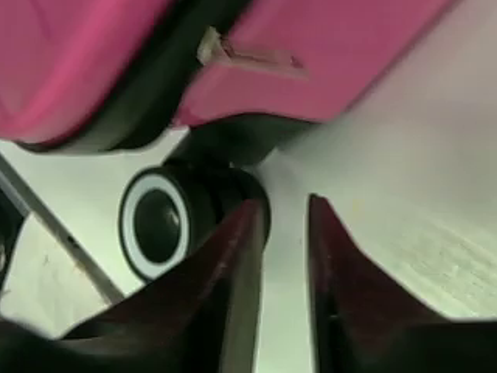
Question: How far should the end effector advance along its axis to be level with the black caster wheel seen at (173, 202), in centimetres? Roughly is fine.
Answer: 7

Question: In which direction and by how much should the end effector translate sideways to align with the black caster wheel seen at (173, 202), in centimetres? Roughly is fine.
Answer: 5 left

